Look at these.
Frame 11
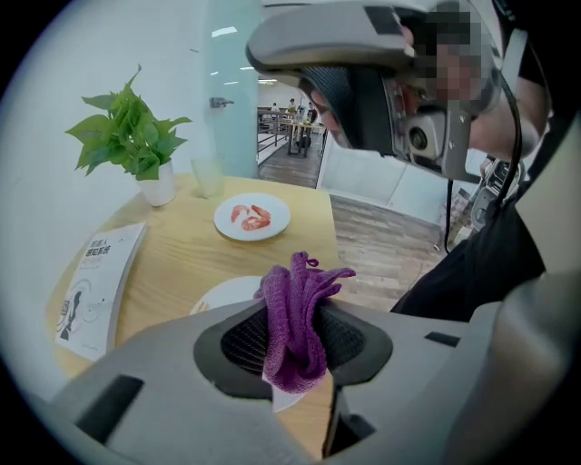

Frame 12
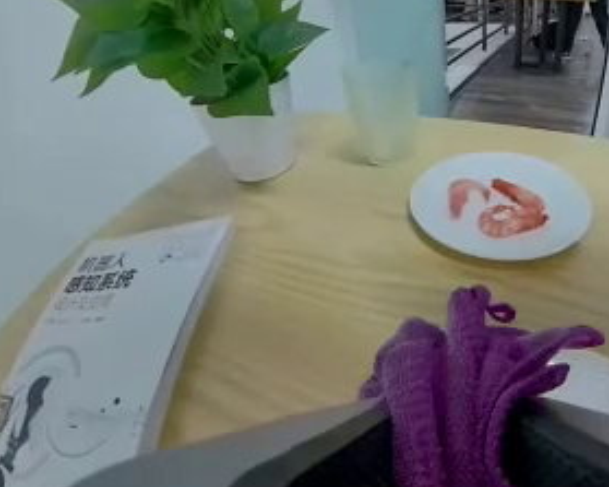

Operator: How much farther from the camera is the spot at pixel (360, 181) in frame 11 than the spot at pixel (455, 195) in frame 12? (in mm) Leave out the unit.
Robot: 1442
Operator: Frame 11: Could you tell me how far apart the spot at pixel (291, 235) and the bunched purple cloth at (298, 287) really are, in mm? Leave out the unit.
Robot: 154
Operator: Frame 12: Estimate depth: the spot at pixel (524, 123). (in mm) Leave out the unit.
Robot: 1666
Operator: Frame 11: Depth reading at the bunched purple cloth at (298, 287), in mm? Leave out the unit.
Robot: 95
